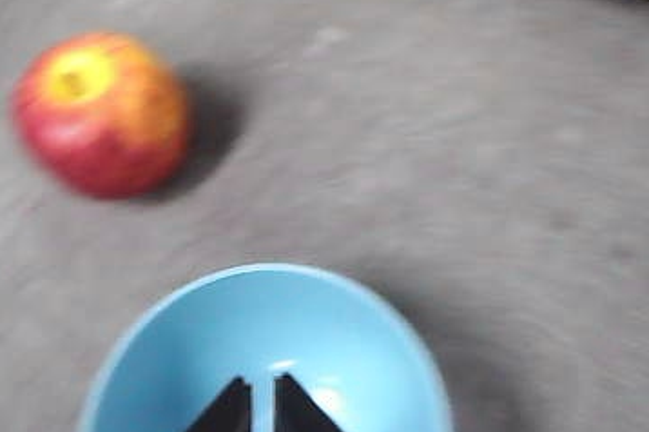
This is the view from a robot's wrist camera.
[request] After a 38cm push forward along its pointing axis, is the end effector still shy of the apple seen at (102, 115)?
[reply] no
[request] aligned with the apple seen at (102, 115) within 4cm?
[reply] no
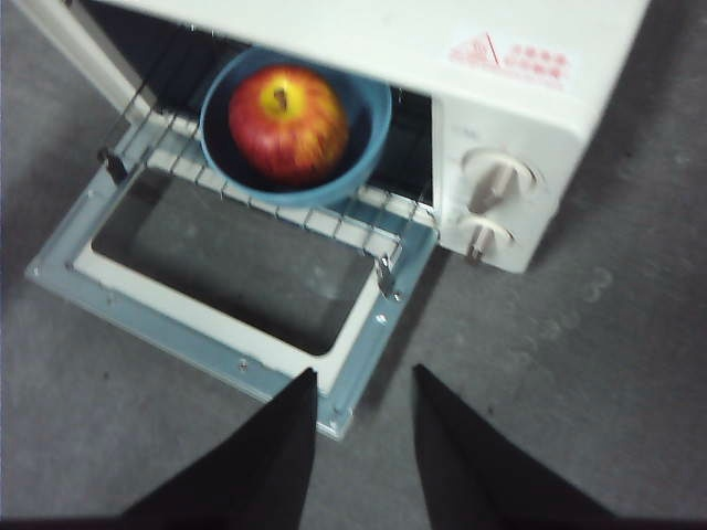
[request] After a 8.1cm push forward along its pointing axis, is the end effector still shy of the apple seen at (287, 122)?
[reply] yes
